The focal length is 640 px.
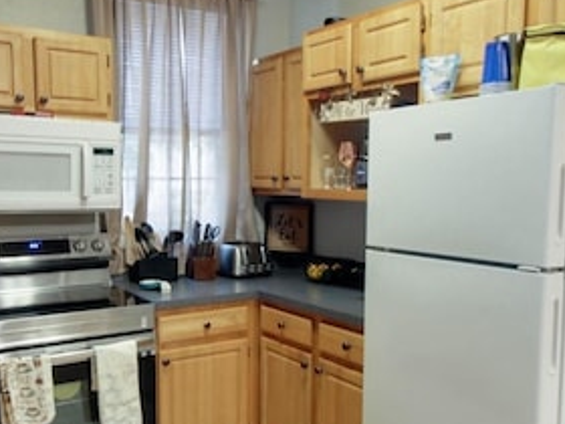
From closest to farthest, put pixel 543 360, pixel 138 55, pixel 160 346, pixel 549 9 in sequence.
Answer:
pixel 543 360
pixel 549 9
pixel 160 346
pixel 138 55

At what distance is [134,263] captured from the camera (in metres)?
3.28

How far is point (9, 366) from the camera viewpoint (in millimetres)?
2348

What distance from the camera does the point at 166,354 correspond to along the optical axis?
111 inches

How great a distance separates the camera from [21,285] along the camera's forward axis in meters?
2.94

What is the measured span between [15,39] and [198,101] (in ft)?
3.47

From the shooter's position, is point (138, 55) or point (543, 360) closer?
point (543, 360)

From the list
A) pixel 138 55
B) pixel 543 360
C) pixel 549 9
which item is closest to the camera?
pixel 543 360

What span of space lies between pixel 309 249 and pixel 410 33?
4.81 ft

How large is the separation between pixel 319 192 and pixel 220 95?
0.90 metres

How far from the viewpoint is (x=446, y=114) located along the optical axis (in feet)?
6.63

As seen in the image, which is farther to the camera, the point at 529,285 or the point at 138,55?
the point at 138,55

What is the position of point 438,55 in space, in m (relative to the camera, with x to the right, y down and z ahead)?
(0.58, -0.58, 2.48)

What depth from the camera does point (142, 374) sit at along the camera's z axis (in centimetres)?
271

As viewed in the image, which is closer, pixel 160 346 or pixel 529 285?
pixel 529 285

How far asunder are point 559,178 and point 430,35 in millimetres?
979

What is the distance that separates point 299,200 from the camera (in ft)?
12.2

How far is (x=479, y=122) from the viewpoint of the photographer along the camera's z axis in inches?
75.9

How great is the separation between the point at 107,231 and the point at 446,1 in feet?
6.29

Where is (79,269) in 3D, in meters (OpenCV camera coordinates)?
(-1.03, 0.29, 3.13)

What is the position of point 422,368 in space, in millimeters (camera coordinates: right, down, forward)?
(461, 522, 2118)

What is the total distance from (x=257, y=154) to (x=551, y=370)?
85.9 inches

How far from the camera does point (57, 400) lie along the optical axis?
2511 mm
